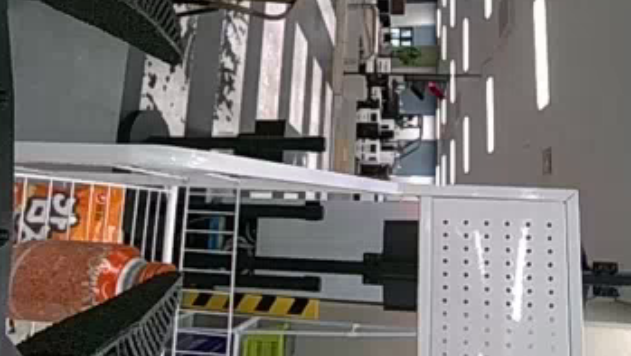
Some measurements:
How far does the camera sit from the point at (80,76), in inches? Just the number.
62.5
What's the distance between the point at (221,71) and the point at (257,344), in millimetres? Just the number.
1780
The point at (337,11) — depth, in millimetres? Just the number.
6761
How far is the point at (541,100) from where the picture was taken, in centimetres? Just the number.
384.6
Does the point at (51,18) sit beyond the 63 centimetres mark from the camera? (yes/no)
yes
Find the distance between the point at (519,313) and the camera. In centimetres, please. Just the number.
45.7
